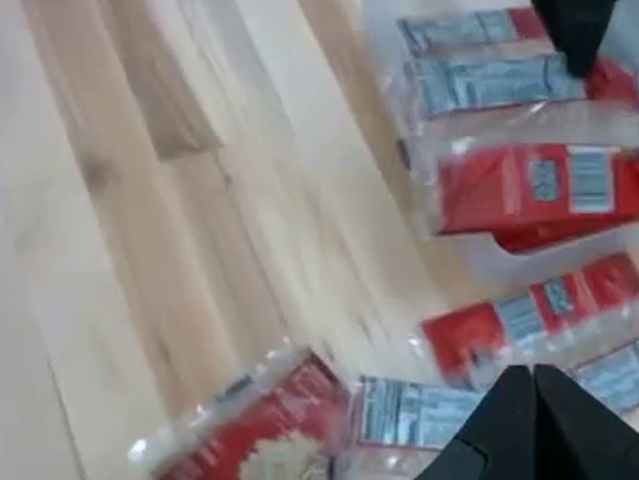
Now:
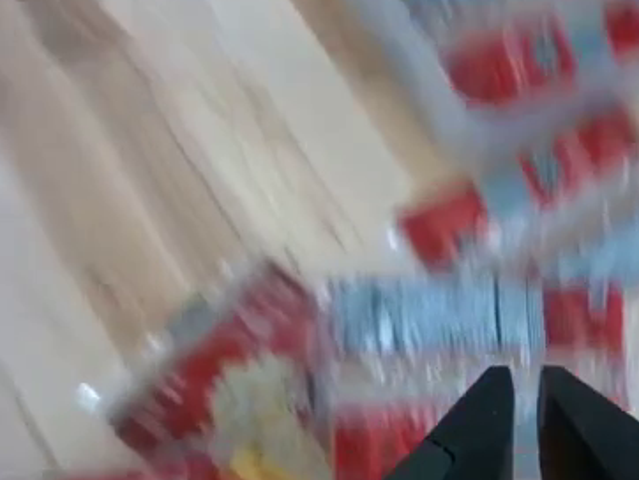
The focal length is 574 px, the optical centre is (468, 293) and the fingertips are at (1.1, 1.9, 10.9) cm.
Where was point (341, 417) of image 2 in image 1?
out of view
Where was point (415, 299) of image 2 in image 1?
[432, 397]
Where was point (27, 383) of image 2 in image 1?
[85, 431]
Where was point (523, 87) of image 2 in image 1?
[544, 232]
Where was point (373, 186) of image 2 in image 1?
[408, 298]
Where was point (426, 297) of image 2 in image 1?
[440, 401]
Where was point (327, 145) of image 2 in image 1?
[374, 258]
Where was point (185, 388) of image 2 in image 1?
[220, 452]
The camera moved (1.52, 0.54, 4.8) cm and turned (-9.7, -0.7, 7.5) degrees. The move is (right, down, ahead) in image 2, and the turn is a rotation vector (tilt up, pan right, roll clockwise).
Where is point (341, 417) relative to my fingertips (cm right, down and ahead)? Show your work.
Same point in image 1: out of view, so can't triangulate
Estimated depth ~ 27.6 cm
Right of the camera = (x - centre x) * depth / focal length = (341 - 468) * 27.6 / 574 = -6.1 cm
Down from the camera = (y - centre y) * depth / focal length = (417 - 293) * 27.6 / 574 = 6.0 cm
From the fingertips = (right, down, depth) - fingertips = (-6.1, 6.0, 27.6) - (1.1, 1.9, 10.9) = (-7.2, 4.1, 16.7) cm
Between the fingers? no
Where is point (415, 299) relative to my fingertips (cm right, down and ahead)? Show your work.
Same point in image 1: (432, 397)
Lens distortion: small
Corrected for the turn = (432, 397) rotated by (9.7, 0.7, -7.5) degrees = (447, 302)
Parallax in x = 447 - 415 = 32 px
Pixels from centre = 447 - 468 = -21 px
Depth = (focal length * move right - pixels from centre * move ahead) / parallax = (574 * 1.52 - (-21) * 4.8) / 32 = (872.48 - (-100.8)) / 32 = 973.28 / 32 = 30.4 cm
Right of the camera = (x - centre x) * depth / focal length = (415 - 468) * 30.4 / 574 = -2.8 cm
Down from the camera = (y - centre y) * depth / focal length = (299 - 293) * 30.4 / 574 = 0.3 cm
From the fingertips = (right, down, depth) - fingertips = (-2.8, 0.3, 30.4) - (1.1, 1.9, 10.9) = (-3.9, -1.6, 19.5) cm
Between the fingers? no
